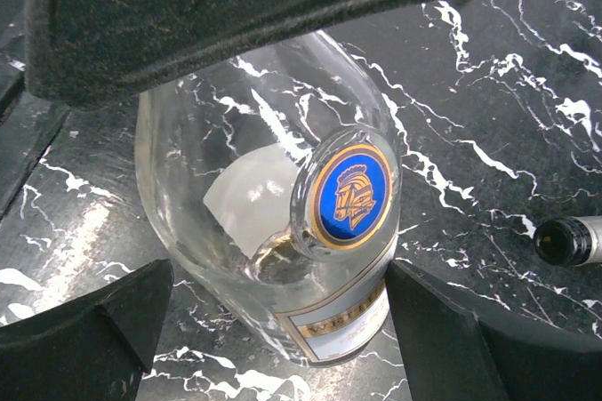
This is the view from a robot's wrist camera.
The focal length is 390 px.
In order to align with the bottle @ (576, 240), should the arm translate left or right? right
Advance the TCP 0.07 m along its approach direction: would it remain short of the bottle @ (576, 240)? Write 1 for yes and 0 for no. 0
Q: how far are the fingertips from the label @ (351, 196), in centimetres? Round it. 5 cm
